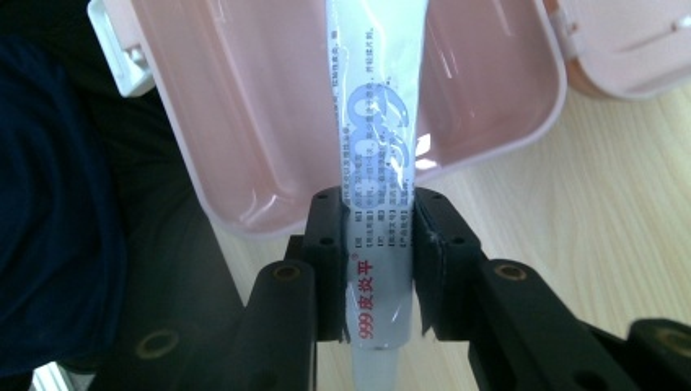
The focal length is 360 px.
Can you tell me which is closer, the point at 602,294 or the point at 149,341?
the point at 149,341

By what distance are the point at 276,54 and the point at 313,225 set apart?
223mm

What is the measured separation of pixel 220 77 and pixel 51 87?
177 mm

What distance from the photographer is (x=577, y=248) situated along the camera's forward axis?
0.28 metres

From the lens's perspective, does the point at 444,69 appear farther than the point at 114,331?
No

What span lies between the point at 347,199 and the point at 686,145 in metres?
0.32

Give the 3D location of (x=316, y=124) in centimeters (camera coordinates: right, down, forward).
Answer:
(-2.2, -5.4, 27.4)

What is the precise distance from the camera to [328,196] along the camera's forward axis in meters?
0.10

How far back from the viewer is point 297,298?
0.211 feet

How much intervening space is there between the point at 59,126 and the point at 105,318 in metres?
0.18

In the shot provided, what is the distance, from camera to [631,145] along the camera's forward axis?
275mm

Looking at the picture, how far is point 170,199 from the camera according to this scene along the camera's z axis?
13.29 inches

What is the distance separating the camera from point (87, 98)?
33.0 centimetres

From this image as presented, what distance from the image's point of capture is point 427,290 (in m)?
0.09

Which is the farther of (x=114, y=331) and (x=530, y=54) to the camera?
(x=114, y=331)

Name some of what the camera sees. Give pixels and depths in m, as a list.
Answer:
- tube [375, 123]: 0.087 m

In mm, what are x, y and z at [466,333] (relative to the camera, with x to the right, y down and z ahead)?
(27, 31, 79)

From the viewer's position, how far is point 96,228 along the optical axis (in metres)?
0.31
